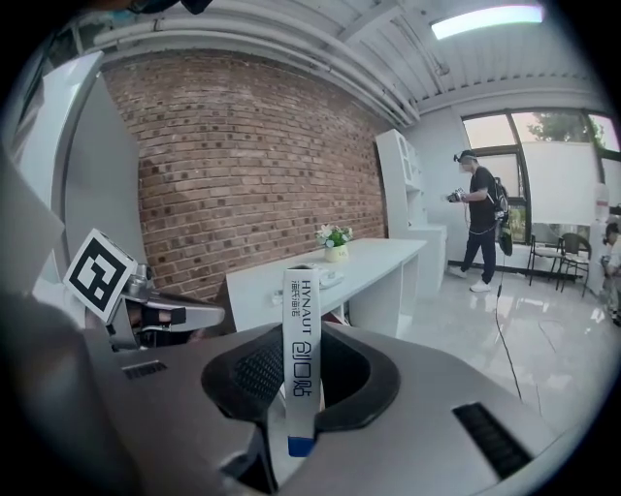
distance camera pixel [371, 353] It's roughly 2.4 in from the lens.
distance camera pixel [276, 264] It's roughly 33.1 in from the lens.
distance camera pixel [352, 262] It's roughly 27.8 in from the lens.
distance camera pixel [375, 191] It's roughly 61.0 in from the lens.
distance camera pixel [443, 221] It's roughly 77.3 in from the lens.
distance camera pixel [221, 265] It's roughly 29.4 in from the lens.
